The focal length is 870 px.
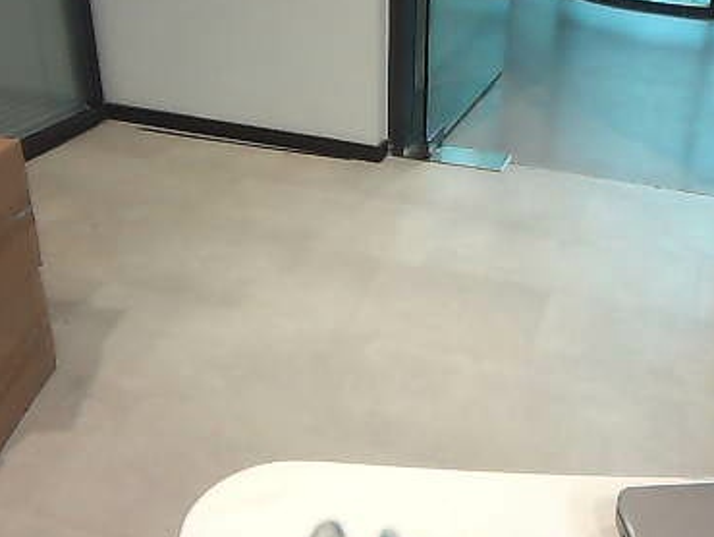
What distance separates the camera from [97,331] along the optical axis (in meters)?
1.85

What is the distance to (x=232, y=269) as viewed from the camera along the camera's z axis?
2.07 m

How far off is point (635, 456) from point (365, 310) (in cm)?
66.6

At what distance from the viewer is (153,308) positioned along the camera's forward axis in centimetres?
192.7

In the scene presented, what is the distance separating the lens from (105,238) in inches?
87.35

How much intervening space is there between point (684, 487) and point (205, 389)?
133.3 cm

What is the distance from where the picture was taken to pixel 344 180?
2507 mm

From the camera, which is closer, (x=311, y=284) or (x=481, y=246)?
(x=311, y=284)

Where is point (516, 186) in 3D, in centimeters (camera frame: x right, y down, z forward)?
(45.5, -23.5, 247.1)

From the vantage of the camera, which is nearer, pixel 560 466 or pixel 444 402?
pixel 560 466

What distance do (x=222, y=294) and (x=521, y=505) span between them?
1.58 m

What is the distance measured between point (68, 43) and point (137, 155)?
1.383 ft

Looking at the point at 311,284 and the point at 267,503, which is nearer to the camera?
the point at 267,503

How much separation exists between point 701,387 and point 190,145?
68.15 inches

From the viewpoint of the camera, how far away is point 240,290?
1.98 metres

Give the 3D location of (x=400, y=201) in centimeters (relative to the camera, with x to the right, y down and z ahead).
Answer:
(11.8, -18.2, 238.4)

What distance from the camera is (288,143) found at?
8.944 ft

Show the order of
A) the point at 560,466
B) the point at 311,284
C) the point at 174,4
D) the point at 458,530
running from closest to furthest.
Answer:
the point at 458,530
the point at 560,466
the point at 311,284
the point at 174,4

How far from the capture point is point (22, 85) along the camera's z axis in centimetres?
261.6

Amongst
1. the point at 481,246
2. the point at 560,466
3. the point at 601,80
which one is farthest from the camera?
the point at 601,80

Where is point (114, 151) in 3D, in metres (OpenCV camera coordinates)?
(-0.725, -0.354, 2.715)

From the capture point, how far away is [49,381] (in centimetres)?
170.2

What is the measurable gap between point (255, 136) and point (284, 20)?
15.33 inches
